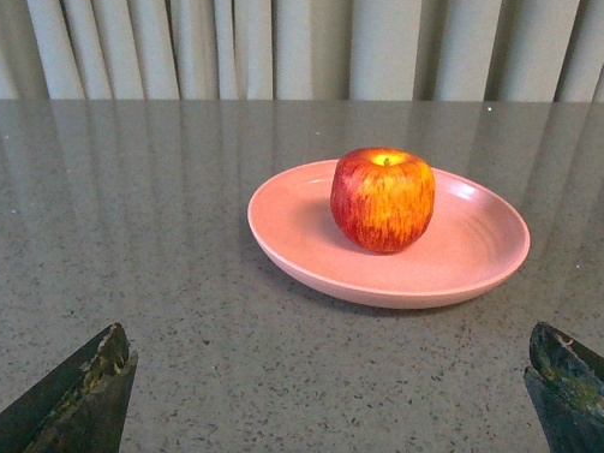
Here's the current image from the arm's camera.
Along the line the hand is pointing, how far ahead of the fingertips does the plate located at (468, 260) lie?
~7.7 inches
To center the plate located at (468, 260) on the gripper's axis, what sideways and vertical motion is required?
Right by 4.8 inches / down by 4.4 inches
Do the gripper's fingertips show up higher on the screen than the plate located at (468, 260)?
No
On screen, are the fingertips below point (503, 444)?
No
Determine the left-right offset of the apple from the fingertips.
Right by 2.3 inches
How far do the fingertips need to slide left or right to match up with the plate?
Right by 4.8 inches
